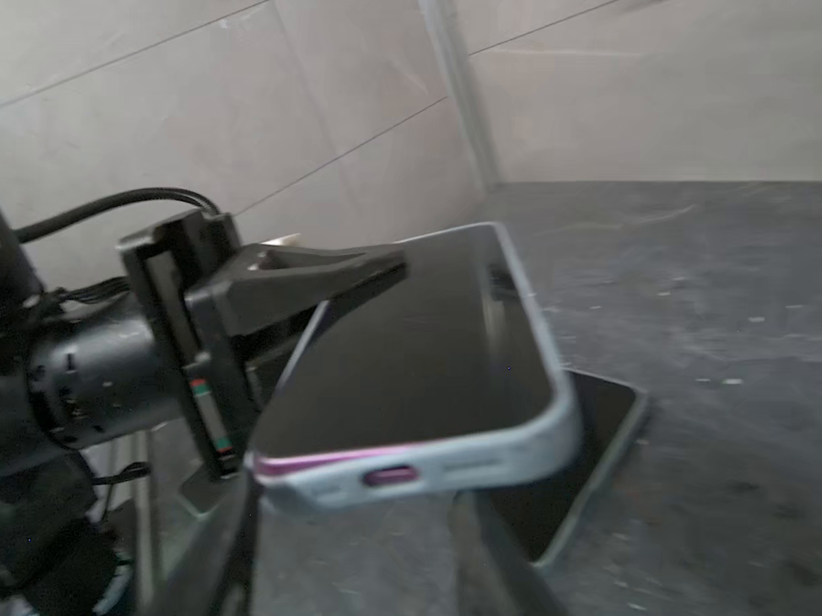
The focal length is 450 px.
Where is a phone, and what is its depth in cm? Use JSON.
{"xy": [424, 396], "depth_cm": 10.4}
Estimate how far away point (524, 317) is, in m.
0.124
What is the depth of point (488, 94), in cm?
83.4
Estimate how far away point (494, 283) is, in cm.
15.1
